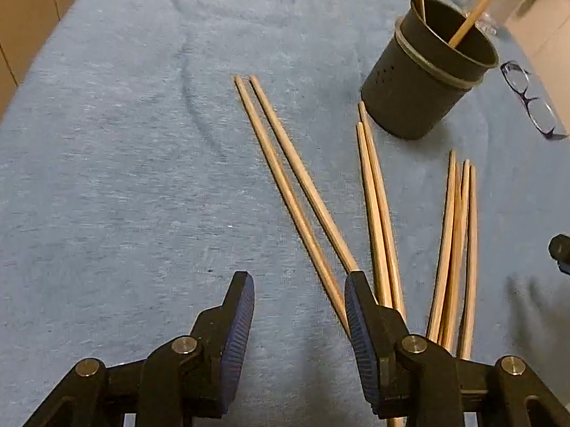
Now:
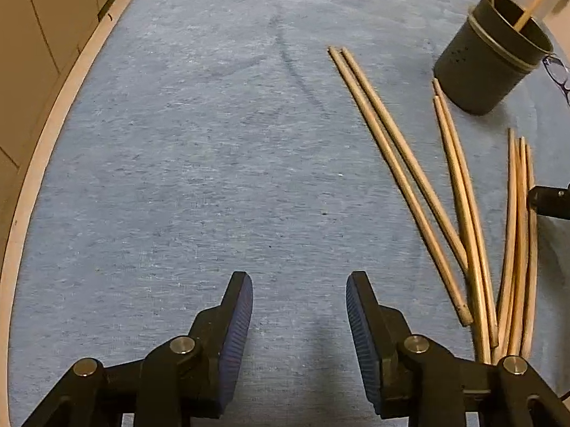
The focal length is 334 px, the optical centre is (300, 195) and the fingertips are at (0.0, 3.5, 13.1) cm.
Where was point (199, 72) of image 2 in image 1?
[95, 117]
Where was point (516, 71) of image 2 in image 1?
[451, 89]
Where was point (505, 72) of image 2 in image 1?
[439, 91]
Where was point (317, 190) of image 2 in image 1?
[203, 245]
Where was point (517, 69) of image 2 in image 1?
[451, 88]
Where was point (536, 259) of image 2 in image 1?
[472, 303]
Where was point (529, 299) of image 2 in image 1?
[464, 346]
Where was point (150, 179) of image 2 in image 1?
[41, 238]
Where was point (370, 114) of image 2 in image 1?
[271, 151]
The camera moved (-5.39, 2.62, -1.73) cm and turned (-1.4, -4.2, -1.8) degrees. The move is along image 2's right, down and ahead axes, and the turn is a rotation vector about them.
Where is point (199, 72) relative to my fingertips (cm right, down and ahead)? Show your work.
Match in image 1: (95, 117)
Lens distortion: too large to triangulate
Depth by eye ≈ 22.5 cm
Right of the camera ≈ -7.4 cm
Down from the camera ≈ -9.1 cm
Offset = (right, down, depth) − fingertips = (-7.4, -9.1, 22.5) − (0.0, 3.5, 13.1) = (-7.4, -12.6, 9.4) cm
Would closing now pinch that exact spot? no
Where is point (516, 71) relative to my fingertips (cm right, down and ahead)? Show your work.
Match in image 1: (451, 89)
Lens distortion: too large to triangulate
Depth by eye ≈ 22.4 cm
Right of the camera ≈ 18.3 cm
Down from the camera ≈ -10.5 cm
Offset = (right, down, depth) − fingertips = (18.3, -10.5, 22.4) − (0.0, 3.5, 13.1) = (18.3, -14.0, 9.3) cm
Would closing now pinch that exact spot? no
